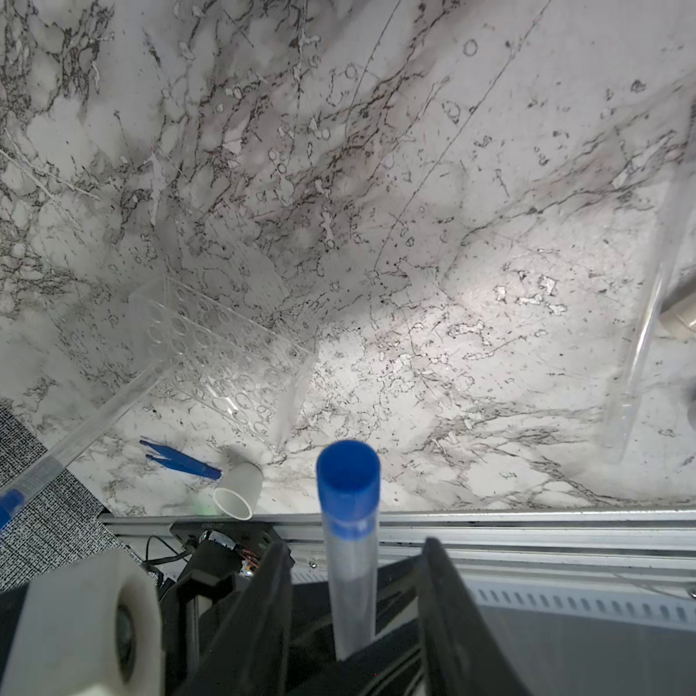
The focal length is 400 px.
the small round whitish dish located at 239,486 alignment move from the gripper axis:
0.10 m left / 0.20 m down.
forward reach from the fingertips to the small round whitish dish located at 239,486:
0.22 m.
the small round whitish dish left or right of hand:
Left.
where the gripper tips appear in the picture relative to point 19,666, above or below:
Above.
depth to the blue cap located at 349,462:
0.09 m.
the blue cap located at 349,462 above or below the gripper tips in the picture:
Above.
